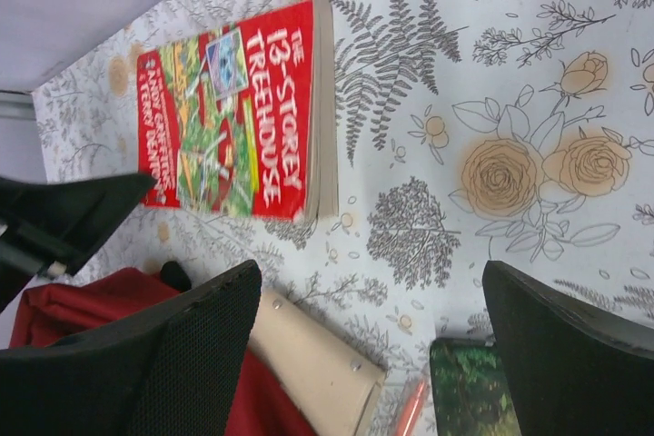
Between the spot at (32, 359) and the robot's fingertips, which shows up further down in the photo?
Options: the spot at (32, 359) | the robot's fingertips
the spot at (32, 359)
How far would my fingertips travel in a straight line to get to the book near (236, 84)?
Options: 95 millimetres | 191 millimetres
191 millimetres
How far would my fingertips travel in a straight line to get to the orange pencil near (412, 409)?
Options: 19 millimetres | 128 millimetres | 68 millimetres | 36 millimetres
128 millimetres
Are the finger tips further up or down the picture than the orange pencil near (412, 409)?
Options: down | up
up
